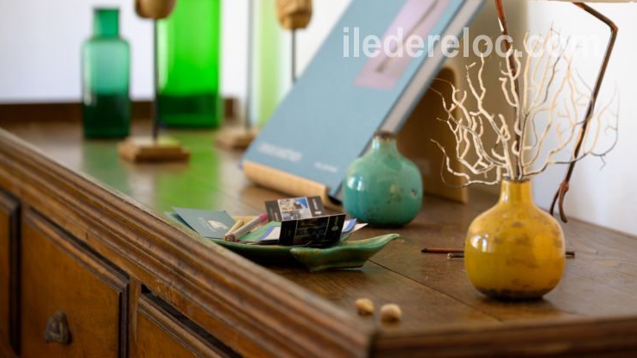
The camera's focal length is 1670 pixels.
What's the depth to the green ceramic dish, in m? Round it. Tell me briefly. 1.2 m from the camera.
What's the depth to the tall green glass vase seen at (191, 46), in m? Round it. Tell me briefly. 2.1 m from the camera.
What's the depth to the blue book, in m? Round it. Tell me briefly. 1.6 m from the camera.
